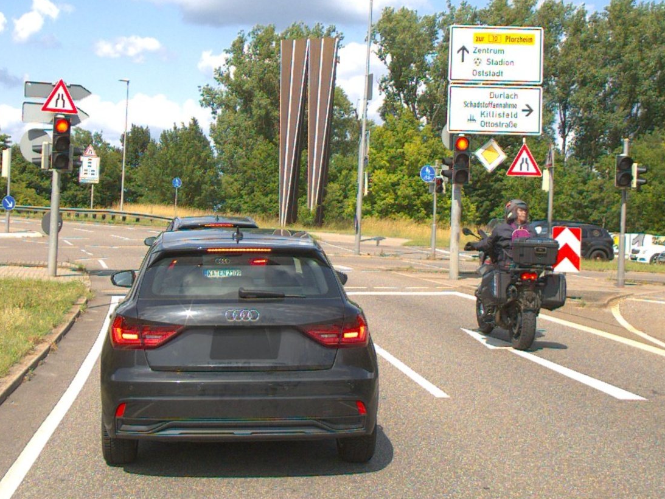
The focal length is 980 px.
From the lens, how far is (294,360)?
5690mm

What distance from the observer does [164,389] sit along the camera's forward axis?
5683mm

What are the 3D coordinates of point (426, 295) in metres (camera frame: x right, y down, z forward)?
(1.74, 0.82, 18.70)

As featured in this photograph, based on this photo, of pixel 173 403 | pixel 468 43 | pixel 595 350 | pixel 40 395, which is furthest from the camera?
pixel 468 43

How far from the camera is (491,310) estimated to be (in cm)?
1225

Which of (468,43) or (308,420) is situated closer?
(308,420)

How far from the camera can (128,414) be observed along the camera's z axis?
5.61 m

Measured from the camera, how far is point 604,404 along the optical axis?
849 cm

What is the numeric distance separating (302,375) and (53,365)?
16.4 feet

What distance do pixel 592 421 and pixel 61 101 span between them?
54.4 ft

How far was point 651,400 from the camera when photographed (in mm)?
8759

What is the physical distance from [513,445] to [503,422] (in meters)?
0.72

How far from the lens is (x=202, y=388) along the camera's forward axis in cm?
562

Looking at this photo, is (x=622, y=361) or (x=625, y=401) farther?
(x=622, y=361)

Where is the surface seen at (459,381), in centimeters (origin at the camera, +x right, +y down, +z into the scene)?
(117, 117, 938)

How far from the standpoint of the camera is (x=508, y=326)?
40.0 ft

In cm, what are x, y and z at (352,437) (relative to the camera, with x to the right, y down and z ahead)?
(11, 105, 584)

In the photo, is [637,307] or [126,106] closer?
[637,307]

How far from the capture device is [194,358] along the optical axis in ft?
18.5

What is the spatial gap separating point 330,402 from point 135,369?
1139 mm

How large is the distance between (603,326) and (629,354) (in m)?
2.93

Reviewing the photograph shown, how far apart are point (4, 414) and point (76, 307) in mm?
7682

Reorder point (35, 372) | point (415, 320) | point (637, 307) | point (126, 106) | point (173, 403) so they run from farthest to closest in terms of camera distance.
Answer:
point (126, 106), point (637, 307), point (415, 320), point (35, 372), point (173, 403)
